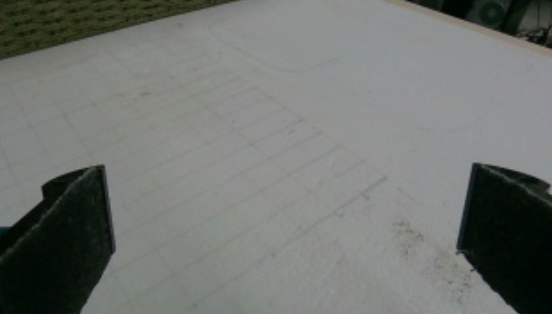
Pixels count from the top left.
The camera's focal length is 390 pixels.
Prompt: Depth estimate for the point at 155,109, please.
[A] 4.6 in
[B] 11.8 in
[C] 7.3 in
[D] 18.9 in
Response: B

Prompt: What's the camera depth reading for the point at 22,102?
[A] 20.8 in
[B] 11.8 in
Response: B

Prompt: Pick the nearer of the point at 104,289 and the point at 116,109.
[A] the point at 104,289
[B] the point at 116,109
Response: A

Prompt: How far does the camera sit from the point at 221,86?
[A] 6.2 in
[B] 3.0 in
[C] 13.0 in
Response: C

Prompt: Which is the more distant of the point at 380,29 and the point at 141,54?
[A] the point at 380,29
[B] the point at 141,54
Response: A

